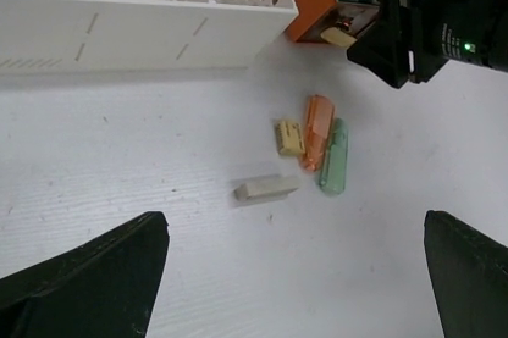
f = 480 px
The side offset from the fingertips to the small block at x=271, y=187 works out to 27 mm left.
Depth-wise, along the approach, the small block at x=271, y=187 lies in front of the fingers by 163 mm.
